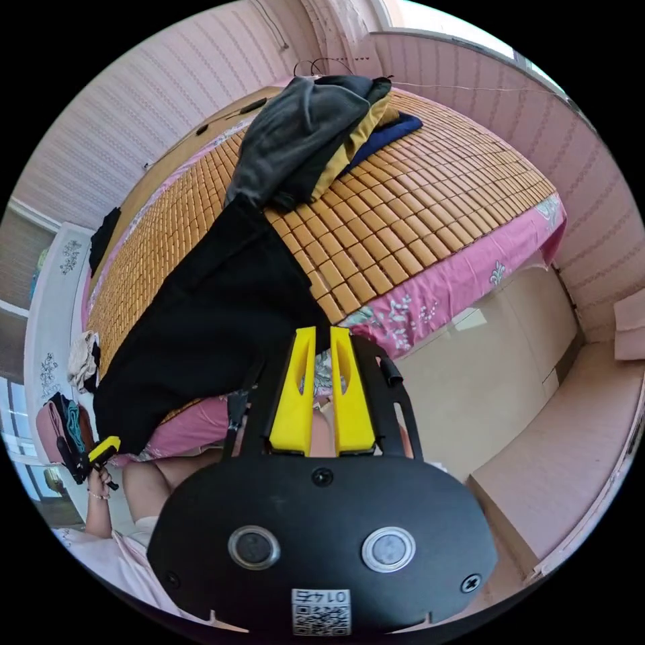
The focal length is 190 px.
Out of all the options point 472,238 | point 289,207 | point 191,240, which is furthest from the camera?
point 191,240

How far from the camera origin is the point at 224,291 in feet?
0.90

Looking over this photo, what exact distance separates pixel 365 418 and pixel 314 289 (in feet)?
0.69

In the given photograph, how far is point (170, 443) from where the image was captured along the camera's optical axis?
0.27m

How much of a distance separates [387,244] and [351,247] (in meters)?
0.05

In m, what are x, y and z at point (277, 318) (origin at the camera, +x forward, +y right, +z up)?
(0.260, -0.065, 0.015)

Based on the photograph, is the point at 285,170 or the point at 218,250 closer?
the point at 285,170

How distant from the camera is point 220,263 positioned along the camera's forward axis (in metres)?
0.28

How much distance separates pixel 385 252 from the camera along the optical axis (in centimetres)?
23.6

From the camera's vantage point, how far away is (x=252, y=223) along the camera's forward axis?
0.897 feet

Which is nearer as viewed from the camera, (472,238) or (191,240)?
(472,238)

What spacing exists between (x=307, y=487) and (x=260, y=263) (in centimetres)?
28.0

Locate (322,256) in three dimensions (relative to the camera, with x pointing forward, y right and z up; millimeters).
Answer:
(258, -2, 103)

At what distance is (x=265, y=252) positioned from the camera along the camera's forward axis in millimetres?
265

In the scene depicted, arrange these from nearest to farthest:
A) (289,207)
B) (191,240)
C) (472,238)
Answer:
(472,238) < (289,207) < (191,240)

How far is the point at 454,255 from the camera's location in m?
0.21

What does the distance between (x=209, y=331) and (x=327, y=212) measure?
10.46 inches

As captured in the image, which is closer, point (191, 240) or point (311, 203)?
point (311, 203)

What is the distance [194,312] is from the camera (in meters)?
0.28

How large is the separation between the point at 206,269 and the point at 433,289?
0.37 meters

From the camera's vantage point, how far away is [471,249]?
208mm

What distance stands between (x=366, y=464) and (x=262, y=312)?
0.815 ft

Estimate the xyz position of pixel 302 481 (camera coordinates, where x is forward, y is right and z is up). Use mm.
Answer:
(43, -6, -43)
